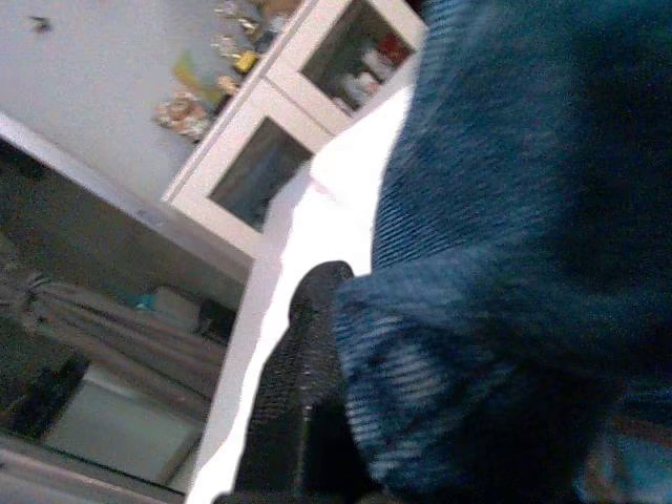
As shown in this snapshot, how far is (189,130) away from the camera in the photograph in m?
1.203

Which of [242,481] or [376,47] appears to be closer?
[242,481]

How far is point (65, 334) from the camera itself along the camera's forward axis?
1169mm

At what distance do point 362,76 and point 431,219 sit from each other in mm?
1125

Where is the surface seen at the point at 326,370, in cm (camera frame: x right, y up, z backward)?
(-0.2, -1.7, -6.1)

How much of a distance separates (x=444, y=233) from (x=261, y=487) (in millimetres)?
45

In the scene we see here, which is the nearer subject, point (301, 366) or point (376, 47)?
point (301, 366)

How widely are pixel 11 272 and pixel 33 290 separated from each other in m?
0.069

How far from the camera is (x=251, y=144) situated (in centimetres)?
100.9

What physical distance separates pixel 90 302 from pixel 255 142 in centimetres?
66.8

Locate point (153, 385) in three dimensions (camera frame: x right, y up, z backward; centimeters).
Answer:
(-55.0, -39.8, -124.9)

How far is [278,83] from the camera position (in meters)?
0.992

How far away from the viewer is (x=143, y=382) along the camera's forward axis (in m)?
1.241

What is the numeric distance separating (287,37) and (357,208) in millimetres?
658

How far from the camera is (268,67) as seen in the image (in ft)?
3.209

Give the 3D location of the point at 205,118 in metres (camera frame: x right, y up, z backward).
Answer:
(-0.386, 0.385, -1.213)

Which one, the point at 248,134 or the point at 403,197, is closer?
the point at 403,197

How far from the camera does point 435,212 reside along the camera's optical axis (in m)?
0.065

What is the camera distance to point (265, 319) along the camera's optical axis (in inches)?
21.49

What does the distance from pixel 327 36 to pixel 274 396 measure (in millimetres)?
1089

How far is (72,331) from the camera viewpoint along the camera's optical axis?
117.2cm
